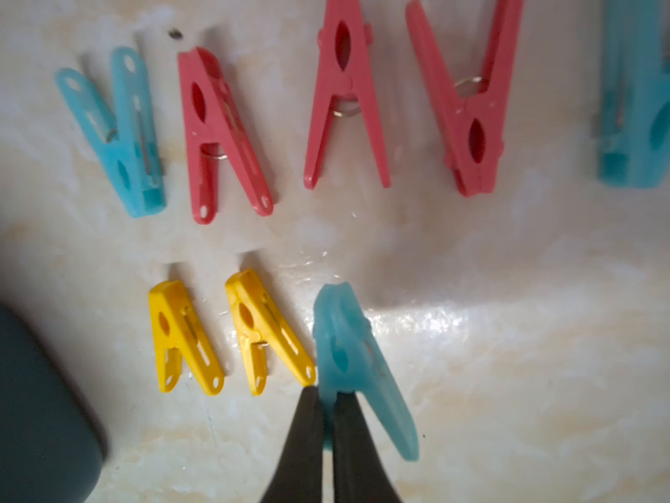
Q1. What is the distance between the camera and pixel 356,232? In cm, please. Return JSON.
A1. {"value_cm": 11.2}

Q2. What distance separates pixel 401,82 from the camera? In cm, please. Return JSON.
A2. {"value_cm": 9.4}

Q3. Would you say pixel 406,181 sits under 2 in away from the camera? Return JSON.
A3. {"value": false}

